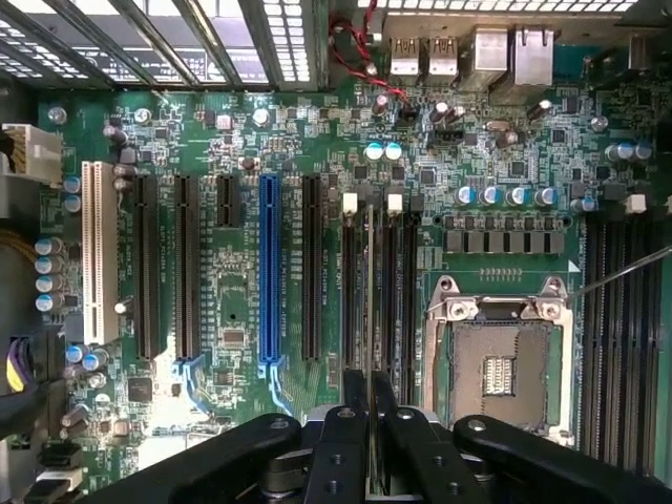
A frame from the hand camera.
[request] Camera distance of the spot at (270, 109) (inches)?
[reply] roughly 8.1 in
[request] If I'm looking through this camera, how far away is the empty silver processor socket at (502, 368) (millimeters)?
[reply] roughly 210 mm
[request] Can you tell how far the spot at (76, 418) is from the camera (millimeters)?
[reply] roughly 201 mm
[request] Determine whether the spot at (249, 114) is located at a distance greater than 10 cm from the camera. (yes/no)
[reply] yes
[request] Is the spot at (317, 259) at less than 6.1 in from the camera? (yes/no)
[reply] no
